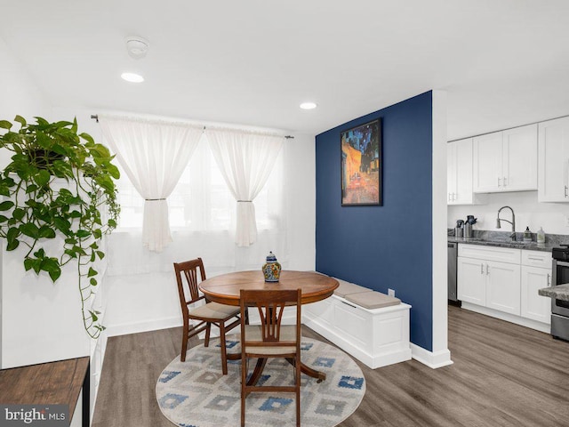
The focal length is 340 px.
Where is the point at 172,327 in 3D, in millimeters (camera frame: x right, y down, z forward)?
(-1345, 1366, 4039)

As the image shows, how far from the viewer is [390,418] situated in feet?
7.50

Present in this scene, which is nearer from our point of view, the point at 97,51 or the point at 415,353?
the point at 97,51

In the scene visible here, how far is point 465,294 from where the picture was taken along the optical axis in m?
4.80

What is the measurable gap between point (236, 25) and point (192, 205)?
250cm

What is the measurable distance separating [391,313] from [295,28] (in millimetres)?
2482

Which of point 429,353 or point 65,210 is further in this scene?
point 429,353

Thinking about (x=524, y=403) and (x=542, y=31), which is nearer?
(x=542, y=31)

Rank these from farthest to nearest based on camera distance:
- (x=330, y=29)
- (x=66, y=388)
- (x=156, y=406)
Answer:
1. (x=156, y=406)
2. (x=330, y=29)
3. (x=66, y=388)

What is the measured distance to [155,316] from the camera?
13.1 ft

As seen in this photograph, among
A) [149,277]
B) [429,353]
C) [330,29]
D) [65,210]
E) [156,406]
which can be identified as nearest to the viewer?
[65,210]

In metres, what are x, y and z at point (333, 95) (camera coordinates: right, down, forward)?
(0.47, -1.13, 3.25)

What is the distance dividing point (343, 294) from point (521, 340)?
2054mm

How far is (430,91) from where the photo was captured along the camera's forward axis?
3.05 meters

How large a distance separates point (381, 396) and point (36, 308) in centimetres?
236

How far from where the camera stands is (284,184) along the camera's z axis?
4.58 m

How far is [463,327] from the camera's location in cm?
408

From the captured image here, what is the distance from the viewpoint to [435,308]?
307 cm

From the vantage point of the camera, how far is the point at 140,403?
8.14 ft

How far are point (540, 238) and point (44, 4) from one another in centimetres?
553

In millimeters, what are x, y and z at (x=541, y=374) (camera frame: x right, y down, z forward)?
(2197, 1377, 2883)

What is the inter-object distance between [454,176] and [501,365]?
3.05 m

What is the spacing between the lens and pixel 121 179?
12.4 ft
